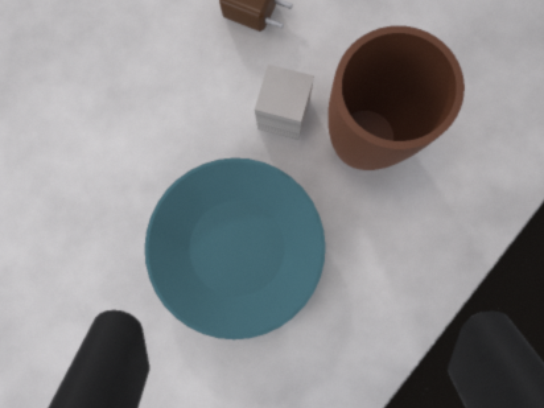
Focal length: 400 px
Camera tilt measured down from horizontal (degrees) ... 81
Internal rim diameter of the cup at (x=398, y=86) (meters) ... 0.068
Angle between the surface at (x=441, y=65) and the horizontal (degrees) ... 89
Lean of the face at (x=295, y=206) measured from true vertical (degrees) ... 54
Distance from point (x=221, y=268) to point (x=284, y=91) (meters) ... 0.148
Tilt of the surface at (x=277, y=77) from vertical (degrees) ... 90
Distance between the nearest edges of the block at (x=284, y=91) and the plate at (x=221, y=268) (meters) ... 0.032
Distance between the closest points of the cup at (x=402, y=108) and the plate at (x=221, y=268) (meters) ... 0.038
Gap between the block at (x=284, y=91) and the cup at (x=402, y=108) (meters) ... 0.018
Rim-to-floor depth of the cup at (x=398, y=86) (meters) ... 0.096
